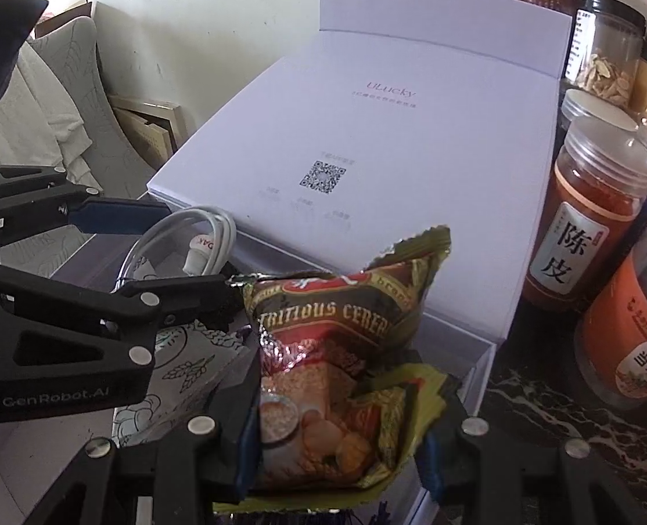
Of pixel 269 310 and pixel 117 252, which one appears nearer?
pixel 269 310

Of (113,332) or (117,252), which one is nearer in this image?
(113,332)

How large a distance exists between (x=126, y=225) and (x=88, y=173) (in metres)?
0.664

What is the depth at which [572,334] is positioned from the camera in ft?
0.629

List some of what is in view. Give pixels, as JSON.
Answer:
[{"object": "dark marble counter", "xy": [530, 437]}]

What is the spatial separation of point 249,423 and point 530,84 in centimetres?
27.4

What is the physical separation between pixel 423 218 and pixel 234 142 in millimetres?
130

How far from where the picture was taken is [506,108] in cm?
19.6

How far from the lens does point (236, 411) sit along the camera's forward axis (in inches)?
3.19

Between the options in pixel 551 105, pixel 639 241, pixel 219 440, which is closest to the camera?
pixel 219 440

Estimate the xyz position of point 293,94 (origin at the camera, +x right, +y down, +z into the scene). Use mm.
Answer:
(-22, -119, 234)

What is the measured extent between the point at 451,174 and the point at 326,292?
0.371ft

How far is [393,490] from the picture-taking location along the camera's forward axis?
14.1 centimetres

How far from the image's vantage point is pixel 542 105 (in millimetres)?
195

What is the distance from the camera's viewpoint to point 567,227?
16.4 centimetres

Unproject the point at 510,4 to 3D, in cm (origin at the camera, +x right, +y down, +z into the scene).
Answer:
(14.2, -20.0, 19.3)

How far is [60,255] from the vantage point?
23.88 inches

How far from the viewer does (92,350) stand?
0.083 metres
